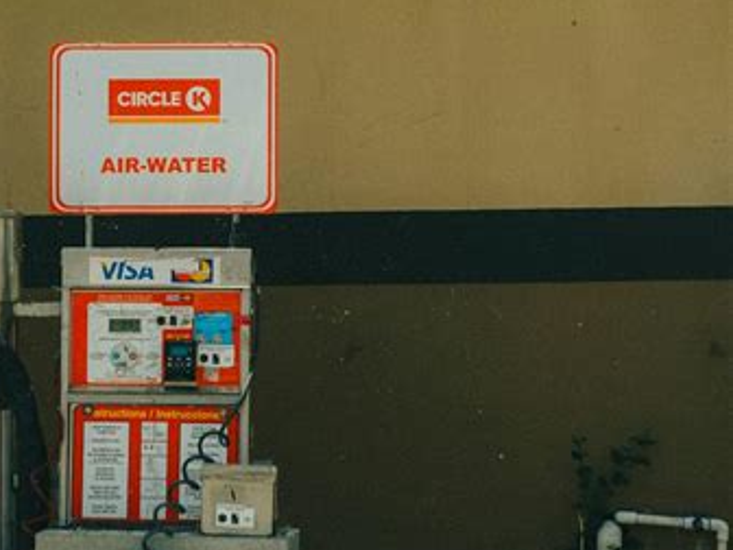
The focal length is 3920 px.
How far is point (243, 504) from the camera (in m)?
14.219
